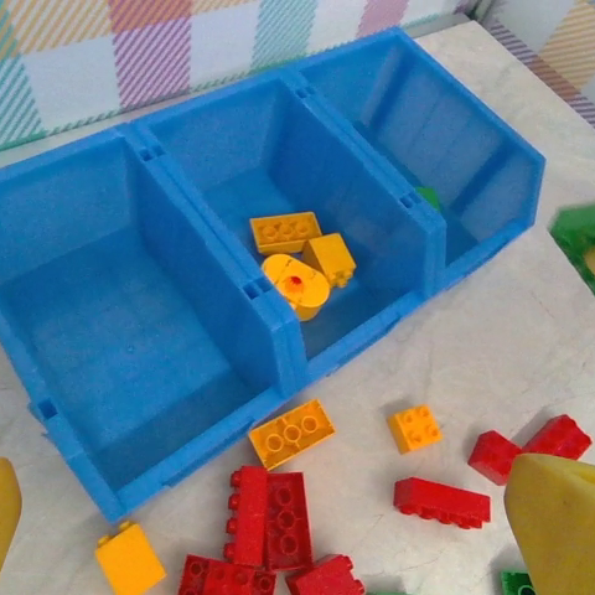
Q1. tool tip to the red lego at pixel <450, 505>, in tool frame
(in cm)
A1. It needs 14.4 cm to the right, 22.4 cm down and 18.8 cm forward.

